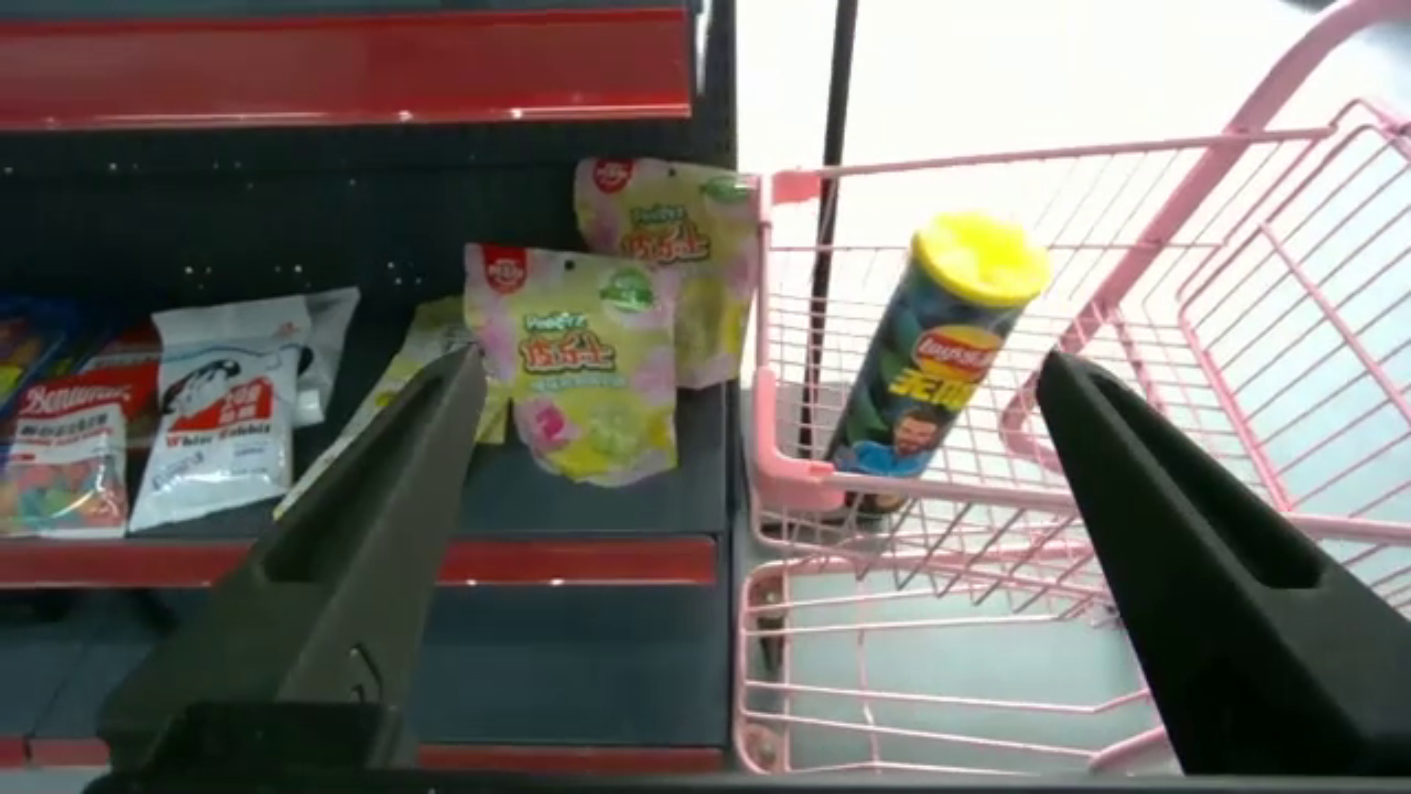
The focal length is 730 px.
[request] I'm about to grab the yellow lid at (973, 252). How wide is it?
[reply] 2.6 inches.
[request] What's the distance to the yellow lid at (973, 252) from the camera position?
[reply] 13.8 inches.
